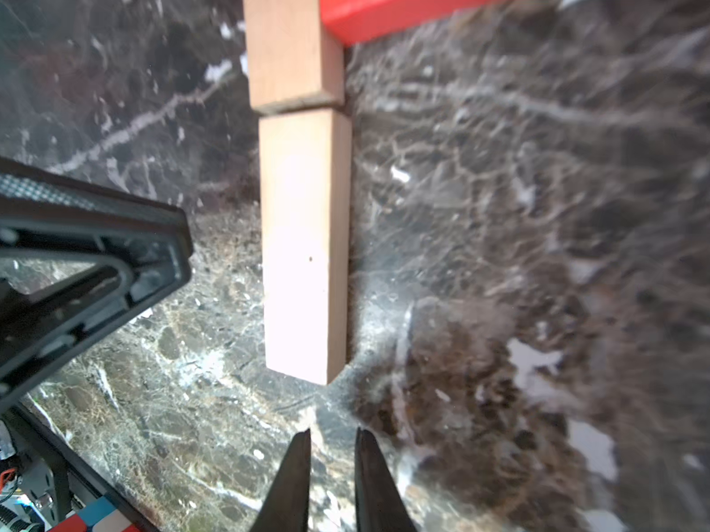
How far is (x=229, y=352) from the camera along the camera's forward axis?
129 mm

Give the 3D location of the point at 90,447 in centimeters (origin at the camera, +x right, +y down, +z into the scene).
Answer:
(-19.6, 12.5, 20.3)

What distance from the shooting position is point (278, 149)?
8.7cm

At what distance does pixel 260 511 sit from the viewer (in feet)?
0.198

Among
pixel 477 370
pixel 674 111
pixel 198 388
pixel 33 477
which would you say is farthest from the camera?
pixel 33 477

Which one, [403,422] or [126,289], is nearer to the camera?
[126,289]

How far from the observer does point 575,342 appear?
79mm

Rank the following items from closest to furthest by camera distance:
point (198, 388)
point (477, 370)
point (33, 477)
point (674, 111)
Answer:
point (674, 111) < point (477, 370) < point (198, 388) < point (33, 477)

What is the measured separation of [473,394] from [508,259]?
38 millimetres

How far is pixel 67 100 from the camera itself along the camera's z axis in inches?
5.84

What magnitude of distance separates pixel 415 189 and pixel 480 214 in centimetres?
1.8

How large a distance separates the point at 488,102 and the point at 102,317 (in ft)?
0.361

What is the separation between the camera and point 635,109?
6.9cm

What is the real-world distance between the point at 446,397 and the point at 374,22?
0.325 ft

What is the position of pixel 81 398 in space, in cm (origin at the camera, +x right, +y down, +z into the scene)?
(-19.6, 8.9, 19.7)

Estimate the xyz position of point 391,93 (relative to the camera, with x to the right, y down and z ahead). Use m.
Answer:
(0.010, -0.045, 0.087)

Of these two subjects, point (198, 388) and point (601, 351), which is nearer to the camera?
point (601, 351)

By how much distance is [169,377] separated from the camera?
0.150m

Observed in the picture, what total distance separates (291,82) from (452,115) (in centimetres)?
4.4

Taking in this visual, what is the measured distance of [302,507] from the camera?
62mm

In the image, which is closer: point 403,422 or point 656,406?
point 656,406

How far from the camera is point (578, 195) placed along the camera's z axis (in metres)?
0.075

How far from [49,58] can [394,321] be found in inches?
8.62
